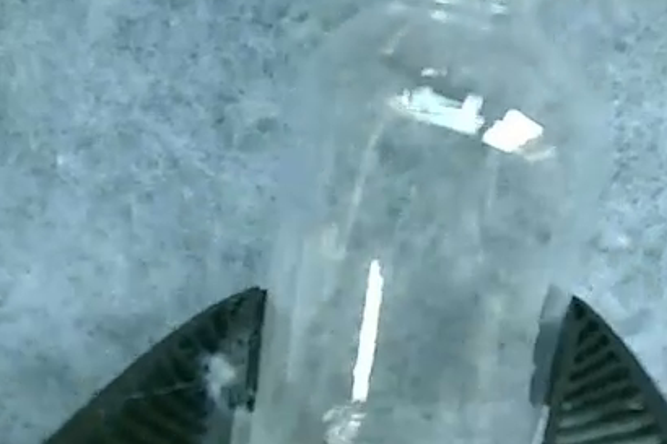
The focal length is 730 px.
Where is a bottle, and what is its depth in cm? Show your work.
Pixel: (438, 186)
Edges: (283, 212), (578, 250)
Apparent size = √((578 - 283)² + (250 - 212)²) = 297 px
True size ≈ 4.9 cm
Depth = focal length · true size / apparent size = 730 · 4.9 / 297 = 12.0 cm
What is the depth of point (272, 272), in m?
0.122
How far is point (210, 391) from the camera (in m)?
0.099
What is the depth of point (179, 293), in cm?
12.6
